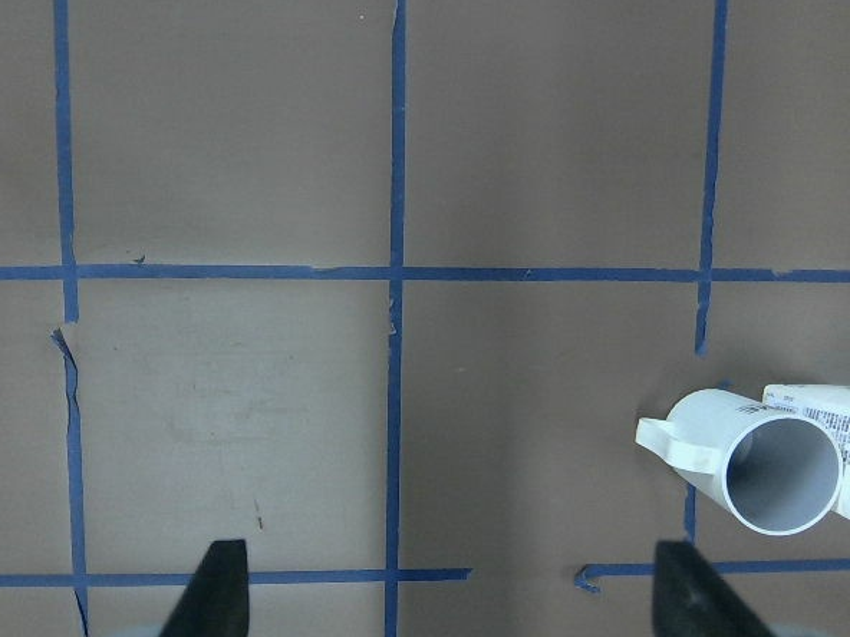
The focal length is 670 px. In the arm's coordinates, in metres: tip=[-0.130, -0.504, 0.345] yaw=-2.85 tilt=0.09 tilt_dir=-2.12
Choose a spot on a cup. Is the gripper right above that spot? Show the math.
Cup: pixel (778, 475)
Going straight down, the gripper lands at: (383, 370)
Error right in the picture ≈ 0.287 m
Error up in the picture ≈ -0.082 m
Picture right, in the arm's axes = (cos(yaw), sin(yaw)) = (cos(-2.85), sin(-2.85)) = (-0.958, -0.287)
Picture up, in the arm's axes = (-sin(yaw), cos(yaw)) = (0.287, -0.958)
Move = error right × picture right + error up × picture up = 0.287 × (-0.958, -0.287) + (-0.082) × (0.287, -0.958) = (-0.298, -0.004) m
New position = tip + move = (-0.130, -0.504) + (-0.298, -0.004) = (-0.428, -0.508) m
Distance to move = √((-0.298)² + (-0.004)²) = 0.298 m
Lined up (within 0.02 m)? 0.298 ≥ 0.02, so no
